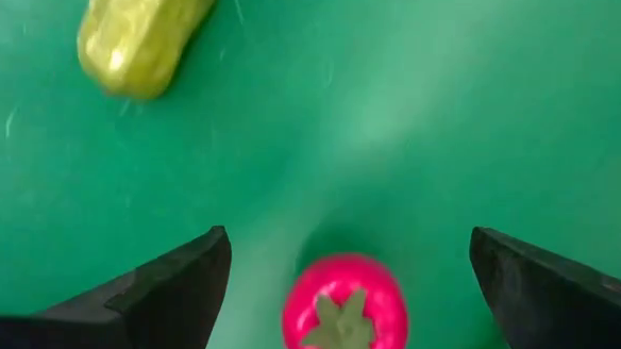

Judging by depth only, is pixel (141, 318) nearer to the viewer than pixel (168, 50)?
Yes
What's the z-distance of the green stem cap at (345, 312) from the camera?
16cm
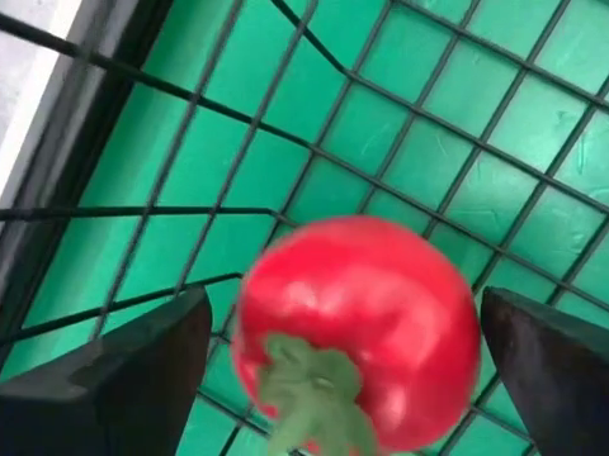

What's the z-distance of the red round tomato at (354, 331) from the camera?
8cm
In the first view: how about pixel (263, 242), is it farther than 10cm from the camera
Yes
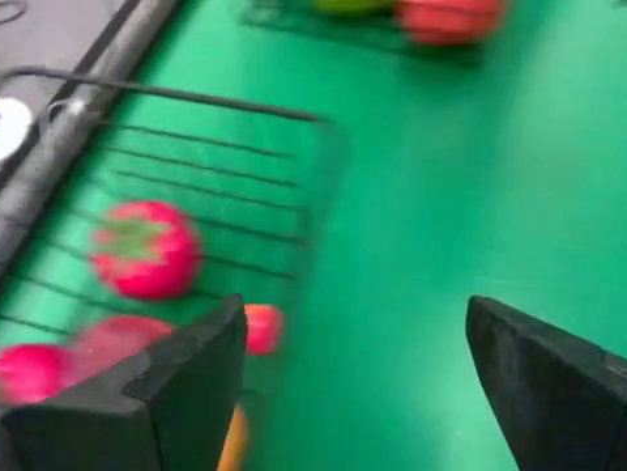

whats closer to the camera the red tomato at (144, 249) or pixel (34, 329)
The red tomato at (144, 249)
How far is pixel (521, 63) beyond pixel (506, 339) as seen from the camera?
27cm
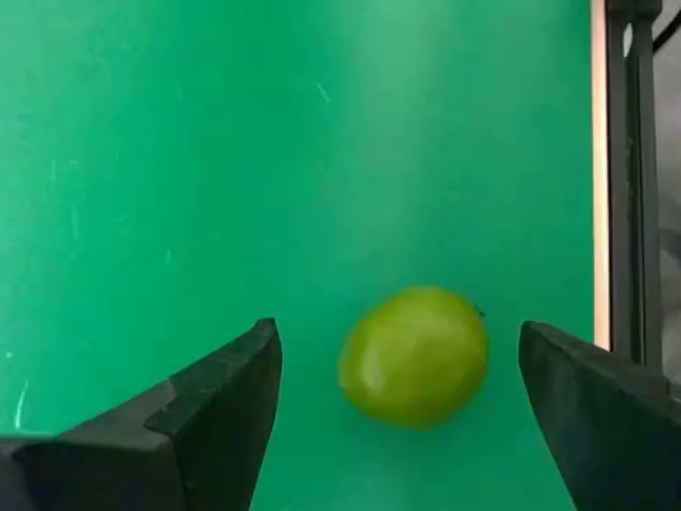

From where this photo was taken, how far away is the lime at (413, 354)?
13cm
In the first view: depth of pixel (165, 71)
19cm
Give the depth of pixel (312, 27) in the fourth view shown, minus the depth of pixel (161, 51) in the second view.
5cm
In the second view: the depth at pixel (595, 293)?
14cm
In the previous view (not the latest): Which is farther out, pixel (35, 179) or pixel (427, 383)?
Pixel (35, 179)
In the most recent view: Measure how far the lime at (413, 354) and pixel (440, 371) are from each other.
1cm
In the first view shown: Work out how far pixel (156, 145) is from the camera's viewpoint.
21cm
